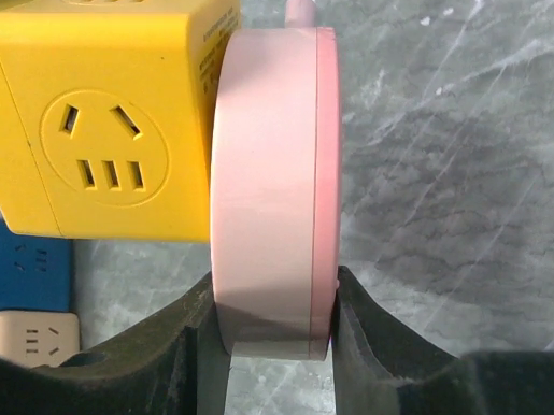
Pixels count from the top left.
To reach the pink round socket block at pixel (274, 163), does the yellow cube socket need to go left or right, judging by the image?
right
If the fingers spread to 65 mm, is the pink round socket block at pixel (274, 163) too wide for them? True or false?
false
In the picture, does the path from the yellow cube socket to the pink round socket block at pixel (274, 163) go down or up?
down
